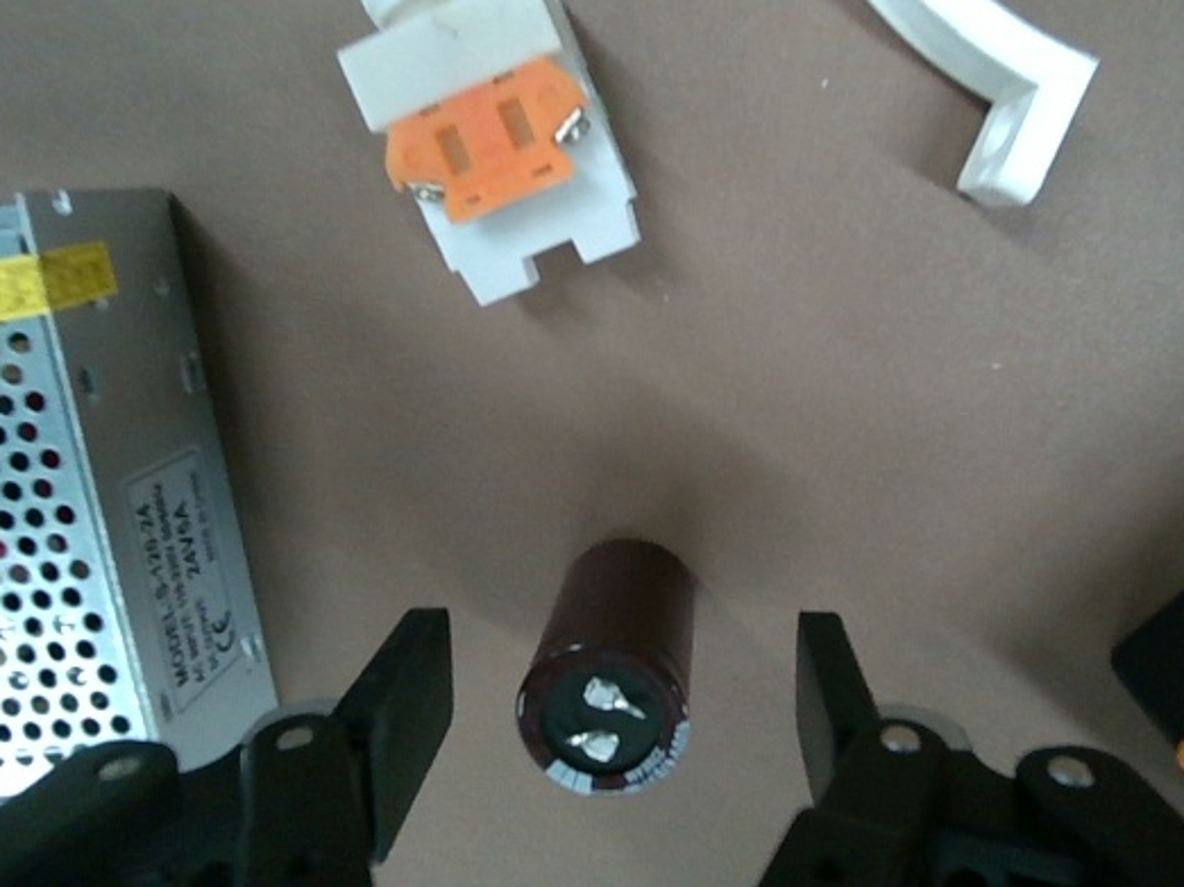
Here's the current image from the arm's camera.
The vertical direction in the picture that takes the white curved strip to the capacitor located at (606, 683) is down.
The white curved strip, compared to the capacitor, appears on the right side in the image.
